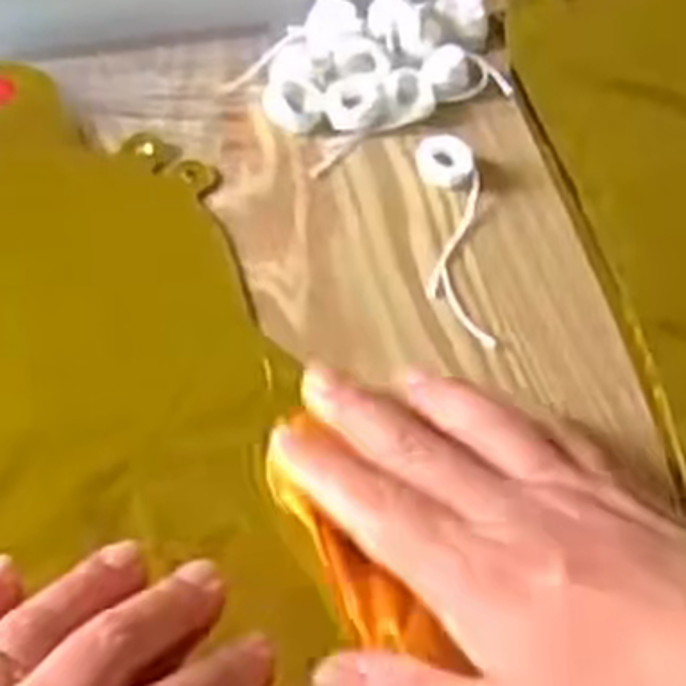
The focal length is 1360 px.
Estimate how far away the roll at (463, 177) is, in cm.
47.7
